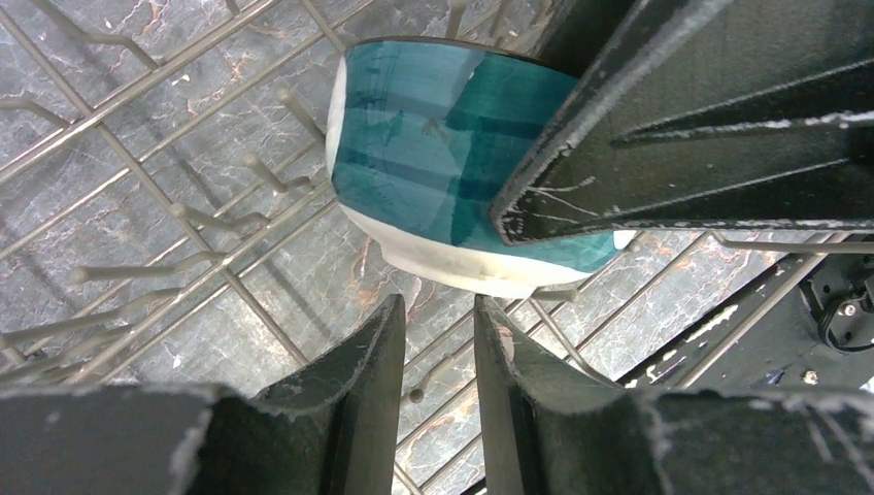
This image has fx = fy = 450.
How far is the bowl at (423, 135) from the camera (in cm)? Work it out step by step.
Physical size ≈ 6.3 cm
Edges: (462, 289), (501, 52)
Apparent size = √((501 - 462)² + (289 - 52)²) = 240 px
Depth = focal length × physical size / apparent size = 450 × 6.3 / 240 = 11.8 cm
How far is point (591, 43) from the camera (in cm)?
9.9
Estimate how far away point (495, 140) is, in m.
0.107
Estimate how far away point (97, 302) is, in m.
0.229
